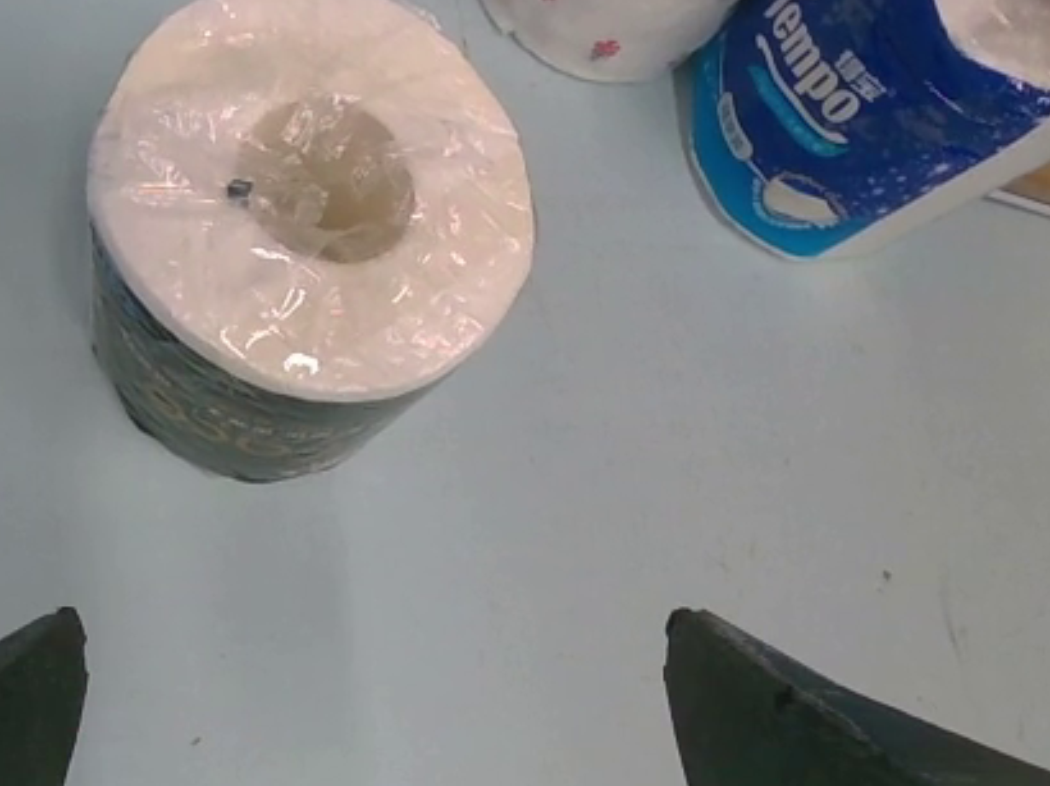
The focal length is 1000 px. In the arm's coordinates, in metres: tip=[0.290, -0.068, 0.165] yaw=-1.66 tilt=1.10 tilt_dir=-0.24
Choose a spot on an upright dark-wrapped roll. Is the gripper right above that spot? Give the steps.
Upright dark-wrapped roll: pixel (311, 221)
Spot straight below the gripper: (236, 669)
Error right in the image ≈ 0.002 m
Error up in the image ≈ 0.092 m
Image right, in the arm's axes = (cos(yaw), sin(yaw)) = (cos(-1.66), sin(-1.66)) = (-0.089, -0.996)
Image up, in the arm's axes = (-sin(yaw), cos(yaw)) = (0.996, -0.089)
Move = error right × image right + error up × image up = 0.002 × (-0.089, -0.996) + 0.092 × (0.996, -0.089) = (0.091, -0.010) m
Goal = tip + move = (0.290, -0.068) + (0.091, -0.010) = (0.381, -0.078) m
Length of the move = √(0.091² + (-0.010)²) = 0.092 m
Lined up (within 0.02 m)? 0.092 ≥ 0.02, so no
